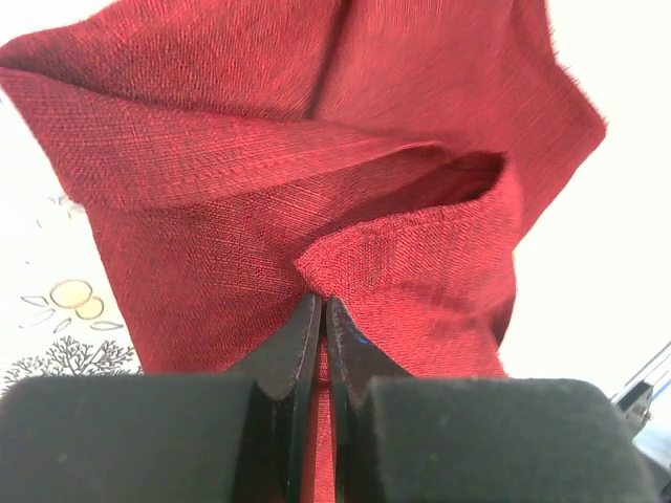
Input: Please give distance of the surface at (x=58, y=305) from the napkin at (x=315, y=199).
a: 0.090 metres b: 0.061 metres
Output: a: 0.090 metres
Input: Estimate depth: the surface at (x=590, y=126).
a: 0.108 metres b: 0.053 metres c: 0.217 metres
Output: c: 0.217 metres
Input: what is distance between the surface at (x=414, y=259) and the surface at (x=453, y=309)
a: 0.044 metres b: 0.008 metres c: 0.014 metres d: 0.025 metres
Output: a: 0.044 metres
